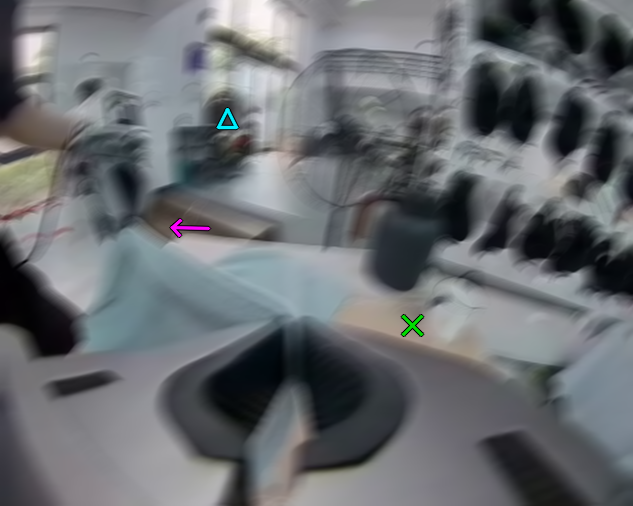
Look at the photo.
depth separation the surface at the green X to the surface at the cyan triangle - 2.34 metres.
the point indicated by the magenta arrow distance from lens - 1.67 metres.
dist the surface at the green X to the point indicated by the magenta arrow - 2.10 metres.
